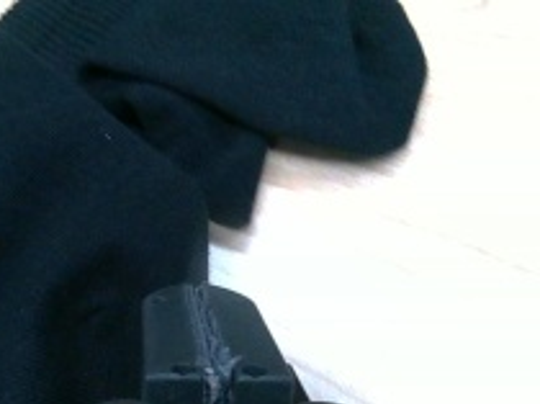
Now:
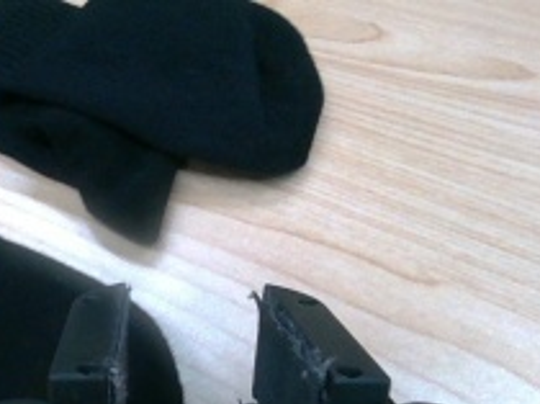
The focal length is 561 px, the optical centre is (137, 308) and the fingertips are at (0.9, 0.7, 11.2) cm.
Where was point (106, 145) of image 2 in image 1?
[197, 123]
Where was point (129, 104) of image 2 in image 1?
[221, 79]
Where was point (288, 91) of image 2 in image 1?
[389, 66]
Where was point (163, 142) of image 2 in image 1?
[256, 121]
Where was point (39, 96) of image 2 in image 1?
[126, 70]
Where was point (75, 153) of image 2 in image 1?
[165, 130]
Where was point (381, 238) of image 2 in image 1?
[480, 224]
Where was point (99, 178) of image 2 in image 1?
[189, 158]
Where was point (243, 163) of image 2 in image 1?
[340, 143]
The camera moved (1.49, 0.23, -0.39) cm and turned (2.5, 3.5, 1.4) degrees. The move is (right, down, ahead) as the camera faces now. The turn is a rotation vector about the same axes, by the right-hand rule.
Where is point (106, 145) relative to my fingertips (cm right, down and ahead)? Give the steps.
Same point in image 1: (197, 123)
Lens distortion: small
Without the rotation = (197, 123) rotated by (-2.5, -3.5, -1.4) degrees = (158, 150)
Parallax in x = 158 - 106 = 52 px
Pixels from centre = 158 - 137 = 21 px
Depth = (focal length * move right - pixels from centre * move ahead) / parallax = (561 * 1.49 - 21 * (-0.39)) / 52 = (835.89 - (-8.19)) / 52 = 844.08 / 52 = 16.2 cm
Right of the camera = (x - centre x) * depth / focal length = (106 - 137) * 16.2 / 561 = -0.9 cm
Down from the camera = (y - centre y) * depth / focal length = (145 - 308) * 16.2 / 561 = -4.7 cm
Offset = (right, down, depth) - fingertips = (-0.9, -4.7, 16.2) - (0.9, 0.7, 11.2) = (-1.8, -5.4, 5.0) cm
Is that point where the fingertips would close? no
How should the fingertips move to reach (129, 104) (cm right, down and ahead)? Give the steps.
Same point in image 1: (221, 79)
Lens distortion: small
Without the rotation = (221, 79) rotated by (-2.5, -3.5, -1.4) degrees = (180, 107)
Parallax in x = 180 - 129 = 51 px
Pixels from centre = 180 - 137 = 43 px
Depth = (focal length * move right - pixels from centre * move ahead) / parallax = (561 * 1.49 - 43 * (-0.39)) / 51 = (835.89 - (-16.77)) / 51 = 852.66 / 51 = 16.7 cm
Right of the camera = (x - centre x) * depth / focal length = (129 - 137) * 16.7 / 561 = -0.2 cm
Down from the camera = (y - centre y) * depth / focal length = (104 - 308) * 16.7 / 561 = -6.1 cm
Offset = (right, down, depth) - fingertips = (-0.2, -6.1, 16.7) - (0.9, 0.7, 11.2) = (-1.1, -6.8, 5.5) cm
Is that point where the fingertips would close? no
